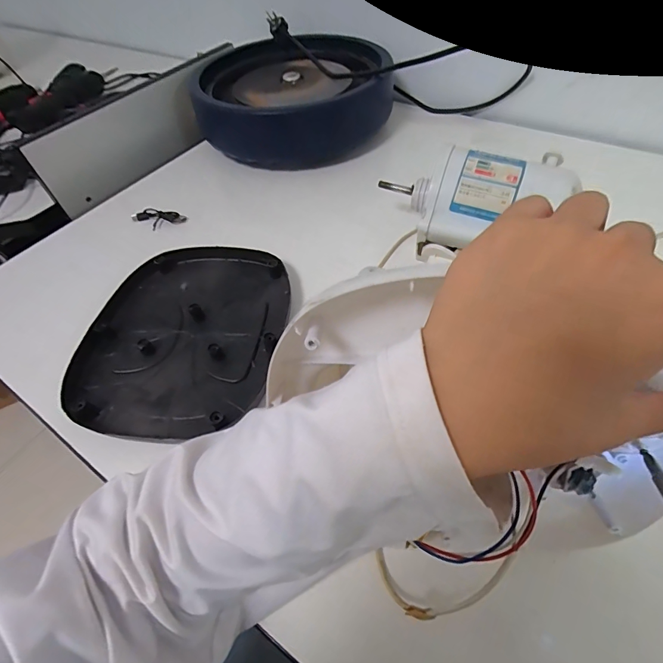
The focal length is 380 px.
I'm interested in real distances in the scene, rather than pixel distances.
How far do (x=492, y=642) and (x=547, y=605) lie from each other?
0.138ft

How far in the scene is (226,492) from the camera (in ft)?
0.52

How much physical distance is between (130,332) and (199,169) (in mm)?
326

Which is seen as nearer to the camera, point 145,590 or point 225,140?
point 145,590

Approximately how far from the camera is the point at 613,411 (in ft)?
0.40

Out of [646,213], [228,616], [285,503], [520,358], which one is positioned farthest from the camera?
[646,213]

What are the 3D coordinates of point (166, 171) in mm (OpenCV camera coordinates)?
(-248, -241, 576)

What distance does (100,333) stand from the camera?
0.37m

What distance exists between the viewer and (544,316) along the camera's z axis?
122mm

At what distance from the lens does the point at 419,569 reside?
9.80 inches

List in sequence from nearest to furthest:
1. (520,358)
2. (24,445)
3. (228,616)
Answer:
(520,358), (228,616), (24,445)

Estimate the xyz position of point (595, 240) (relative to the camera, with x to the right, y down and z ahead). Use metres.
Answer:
(0.086, -0.030, 0.125)

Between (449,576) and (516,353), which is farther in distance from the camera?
(449,576)

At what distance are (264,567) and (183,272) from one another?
0.34m

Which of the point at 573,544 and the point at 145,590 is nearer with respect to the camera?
the point at 145,590

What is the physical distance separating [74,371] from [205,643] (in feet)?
0.84

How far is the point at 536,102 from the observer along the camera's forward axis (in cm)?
56.1

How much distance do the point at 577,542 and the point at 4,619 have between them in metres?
0.30

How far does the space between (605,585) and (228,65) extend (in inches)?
30.91

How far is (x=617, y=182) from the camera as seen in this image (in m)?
0.47

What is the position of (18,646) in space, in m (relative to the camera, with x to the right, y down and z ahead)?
(-0.118, 0.118, 0.144)

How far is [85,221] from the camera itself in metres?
0.54

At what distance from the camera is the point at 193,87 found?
53.2 cm
